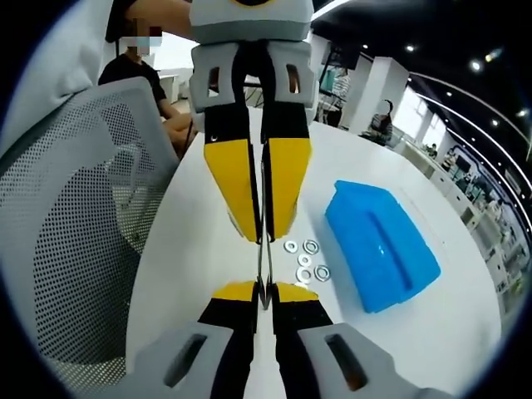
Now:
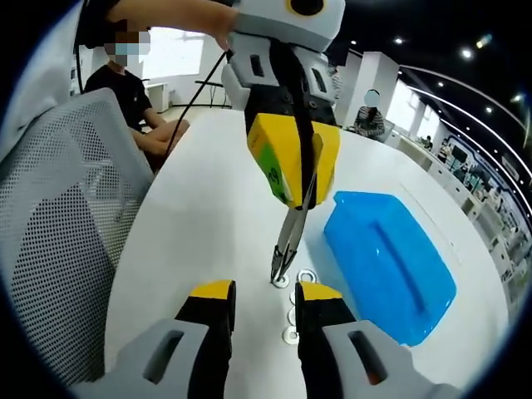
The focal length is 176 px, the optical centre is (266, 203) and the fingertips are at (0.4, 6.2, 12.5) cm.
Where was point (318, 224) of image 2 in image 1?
[320, 205]
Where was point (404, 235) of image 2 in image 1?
[395, 225]
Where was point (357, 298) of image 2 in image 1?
[354, 273]
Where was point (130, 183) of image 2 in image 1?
[157, 168]
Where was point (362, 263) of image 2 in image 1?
[359, 244]
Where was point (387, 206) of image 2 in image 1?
[381, 198]
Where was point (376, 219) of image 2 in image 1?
[371, 209]
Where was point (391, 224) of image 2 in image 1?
[385, 214]
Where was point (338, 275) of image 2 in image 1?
[338, 251]
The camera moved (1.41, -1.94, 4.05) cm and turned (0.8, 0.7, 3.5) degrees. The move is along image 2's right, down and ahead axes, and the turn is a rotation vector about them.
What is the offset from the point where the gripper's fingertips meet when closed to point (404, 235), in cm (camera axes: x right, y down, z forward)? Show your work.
Match in image 1: (395, 225)
Lens distortion: too large to triangulate
Depth by eye ≈ 17.9 cm
Right of the camera ≈ 18.4 cm
Down from the camera ≈ 4.4 cm
Offset = (right, down, depth) - fingertips = (18.4, 4.4, 17.9) - (0.4, 6.2, 12.5) = (18.0, -1.8, 5.4) cm
Between the fingers? no
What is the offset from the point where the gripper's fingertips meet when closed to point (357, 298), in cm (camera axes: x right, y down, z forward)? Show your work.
Match in image 1: (354, 273)
Lens distortion: too large to triangulate
Depth by eye ≈ 13.2 cm
Right of the camera ≈ 8.5 cm
Down from the camera ≈ 8.9 cm
Offset = (right, down, depth) - fingertips = (8.5, 8.9, 13.2) - (0.4, 6.2, 12.5) = (8.1, 2.7, 0.7) cm
Between the fingers? no
